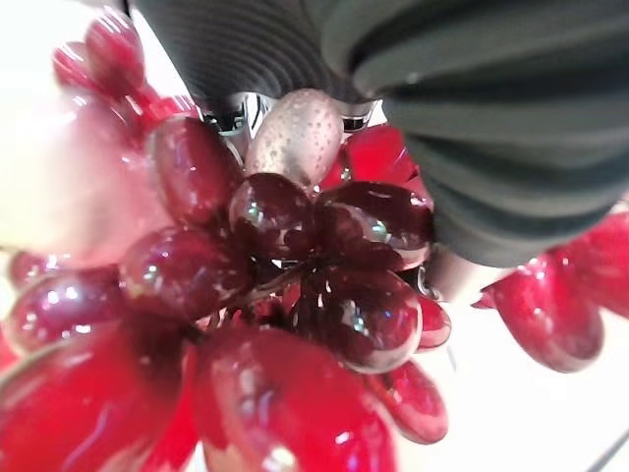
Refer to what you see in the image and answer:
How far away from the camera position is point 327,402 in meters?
0.07

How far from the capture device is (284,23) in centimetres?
6.2

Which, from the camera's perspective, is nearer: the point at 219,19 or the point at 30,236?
the point at 219,19

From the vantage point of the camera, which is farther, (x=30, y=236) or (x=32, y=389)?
(x=30, y=236)

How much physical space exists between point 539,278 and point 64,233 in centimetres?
15.6

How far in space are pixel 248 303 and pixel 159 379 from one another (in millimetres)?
28

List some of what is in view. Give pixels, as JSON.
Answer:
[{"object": "red grapes", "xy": [294, 286]}]

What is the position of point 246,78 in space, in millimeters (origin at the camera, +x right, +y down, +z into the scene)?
(-21, -50, 87)

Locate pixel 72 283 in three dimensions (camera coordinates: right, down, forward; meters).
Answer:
(-0.064, 0.007, 0.081)

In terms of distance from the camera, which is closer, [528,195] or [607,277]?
[528,195]

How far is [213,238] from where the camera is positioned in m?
0.08

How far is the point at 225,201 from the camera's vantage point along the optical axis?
3.46 inches

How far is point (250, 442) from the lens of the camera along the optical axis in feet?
0.21

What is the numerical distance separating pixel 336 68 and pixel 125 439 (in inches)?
3.53

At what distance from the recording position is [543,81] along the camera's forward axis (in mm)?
45

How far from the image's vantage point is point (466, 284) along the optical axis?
0.300 feet

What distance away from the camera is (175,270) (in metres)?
0.08

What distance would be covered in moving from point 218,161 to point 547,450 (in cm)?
19.6
